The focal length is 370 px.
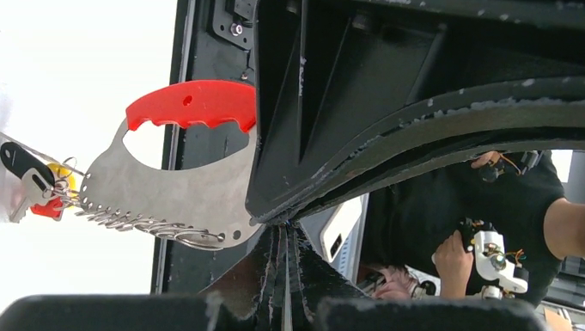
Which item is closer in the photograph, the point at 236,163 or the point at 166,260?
the point at 236,163

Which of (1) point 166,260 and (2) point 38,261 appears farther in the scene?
(1) point 166,260

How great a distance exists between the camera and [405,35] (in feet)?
0.284

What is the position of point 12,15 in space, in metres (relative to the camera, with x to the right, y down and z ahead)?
(-0.191, -0.102, 0.256)

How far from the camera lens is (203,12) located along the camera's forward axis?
40.1 centimetres

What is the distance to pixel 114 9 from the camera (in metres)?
0.317

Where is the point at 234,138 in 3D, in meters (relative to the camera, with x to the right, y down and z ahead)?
(-0.071, -0.032, 0.462)

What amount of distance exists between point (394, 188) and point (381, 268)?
0.227m

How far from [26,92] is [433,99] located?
11.54 inches

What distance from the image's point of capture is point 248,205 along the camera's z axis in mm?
135

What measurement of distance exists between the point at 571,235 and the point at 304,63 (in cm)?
101.1

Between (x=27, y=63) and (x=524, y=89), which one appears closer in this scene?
(x=524, y=89)

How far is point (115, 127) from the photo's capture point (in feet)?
1.076

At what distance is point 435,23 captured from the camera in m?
0.075

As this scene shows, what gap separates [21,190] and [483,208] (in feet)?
3.177

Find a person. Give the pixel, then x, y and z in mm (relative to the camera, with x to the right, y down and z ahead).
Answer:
(524, 223), at (574, 145, 910)

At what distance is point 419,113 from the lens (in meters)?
0.079

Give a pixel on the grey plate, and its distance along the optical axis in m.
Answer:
(172, 193), 0.184 m

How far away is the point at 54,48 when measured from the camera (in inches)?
11.05
